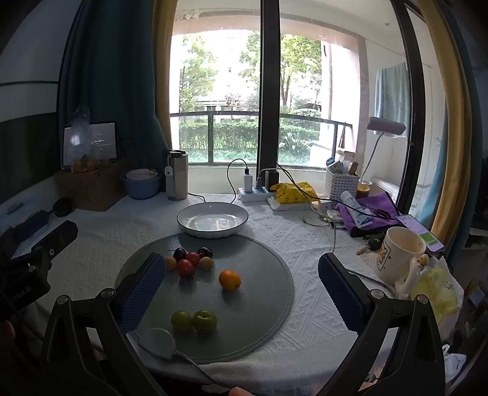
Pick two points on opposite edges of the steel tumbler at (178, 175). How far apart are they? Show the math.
Actual span ≈ 7.6 cm
Endpoints: (165, 175), (188, 175)
Apparent span = 188 − 165 = 23 px
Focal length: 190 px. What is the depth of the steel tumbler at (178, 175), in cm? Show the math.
Depth = focal length × actual span ÷ apparent span = 190 × 7.6 ÷ 23 = 62.8 cm
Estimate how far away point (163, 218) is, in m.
0.496
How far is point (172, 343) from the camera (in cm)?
16.9
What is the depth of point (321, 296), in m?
0.257
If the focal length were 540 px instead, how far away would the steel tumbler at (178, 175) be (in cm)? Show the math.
Depth = focal length × actual span ÷ apparent span = 540 × 7.6 ÷ 23 = 178.4 cm
